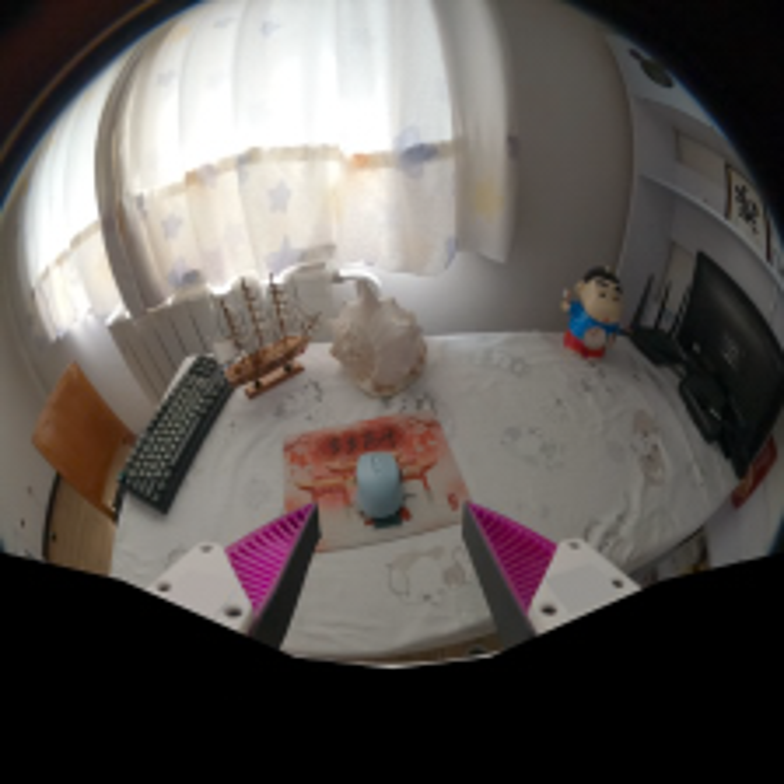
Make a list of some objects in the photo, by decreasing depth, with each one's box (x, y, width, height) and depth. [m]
1. cartoon boy figurine: [560, 266, 63, 91], 0.572 m
2. wooden model ship: [217, 273, 101, 126], 0.540 m
3. large white seashell: [329, 280, 98, 116], 0.517 m
4. red mouse pad: [284, 413, 185, 140], 0.452 m
5. black computer keyboard: [119, 357, 115, 154], 0.409 m
6. light blue computer mouse: [357, 452, 45, 70], 0.384 m

